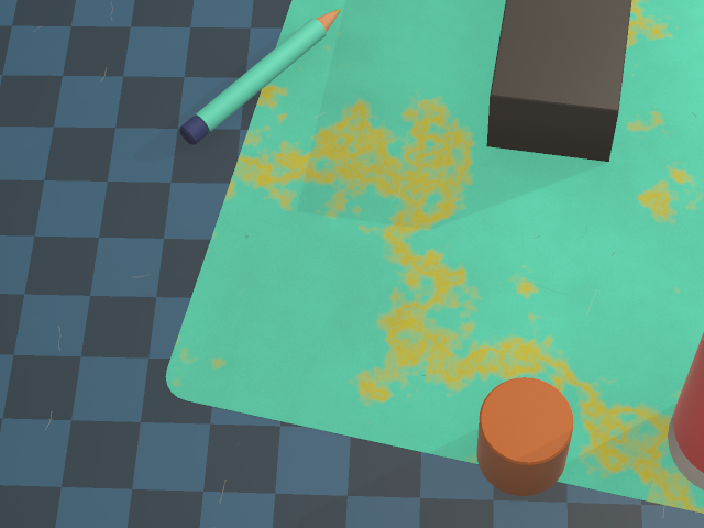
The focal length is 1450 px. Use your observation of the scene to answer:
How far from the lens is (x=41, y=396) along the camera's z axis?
1.904ft

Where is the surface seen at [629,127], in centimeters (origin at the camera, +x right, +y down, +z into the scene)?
(12.0, -5.9, 62.7)

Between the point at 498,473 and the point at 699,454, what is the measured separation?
0.073 m

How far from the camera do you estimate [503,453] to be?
52.2 centimetres

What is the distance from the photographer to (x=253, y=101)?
2.111 feet

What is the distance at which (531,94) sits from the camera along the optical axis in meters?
0.591

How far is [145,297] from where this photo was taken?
59.9 centimetres

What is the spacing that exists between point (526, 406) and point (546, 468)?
0.076ft

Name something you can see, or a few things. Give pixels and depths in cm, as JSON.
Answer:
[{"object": "cylinder", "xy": [524, 436], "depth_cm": 52.5}, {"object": "pen", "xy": [256, 78], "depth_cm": 63.7}]

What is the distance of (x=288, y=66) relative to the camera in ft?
2.123

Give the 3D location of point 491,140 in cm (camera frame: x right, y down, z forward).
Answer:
(5.9, -5.3, 62.0)

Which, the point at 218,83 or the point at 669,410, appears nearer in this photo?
the point at 669,410

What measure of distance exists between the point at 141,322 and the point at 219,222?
5.5 cm

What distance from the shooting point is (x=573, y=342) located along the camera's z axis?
580mm

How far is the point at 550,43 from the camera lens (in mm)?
603

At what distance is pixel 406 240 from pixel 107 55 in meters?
0.167
